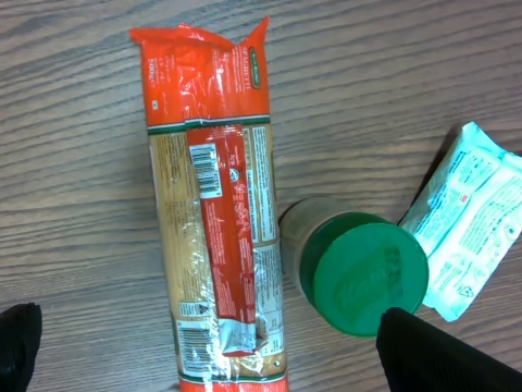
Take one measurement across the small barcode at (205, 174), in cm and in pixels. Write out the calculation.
Real size ≈ 3.2 cm
Opposite edges: (202, 145), (209, 197)
Size in the image = √((209 − 202)² + (197 − 145)²) = 52 px
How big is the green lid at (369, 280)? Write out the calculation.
Real size ≈ 6.3 cm
Opposite edges: (349, 333), (392, 225)
Size in the image = √((392 − 349)² + (333 − 225)²) = 116 px
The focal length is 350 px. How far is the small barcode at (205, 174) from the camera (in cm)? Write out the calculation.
Depth = focal length × real size ÷ size in the image = 350 × 3.2 ÷ 52 = 21.5 cm
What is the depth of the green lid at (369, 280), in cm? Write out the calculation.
Depth = focal length × real size ÷ size in the image = 350 × 6.3 ÷ 116 = 19.0 cm
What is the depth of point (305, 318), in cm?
28.1
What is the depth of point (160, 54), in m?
0.214
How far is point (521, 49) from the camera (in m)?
0.260
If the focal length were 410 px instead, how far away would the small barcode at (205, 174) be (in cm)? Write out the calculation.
Depth = focal length × real size ÷ size in the image = 410 × 3.2 ÷ 52 = 25.2 cm
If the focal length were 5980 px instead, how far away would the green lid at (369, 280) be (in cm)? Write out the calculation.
Depth = focal length × real size ÷ size in the image = 5980 × 6.3 ÷ 116 = 324.8 cm
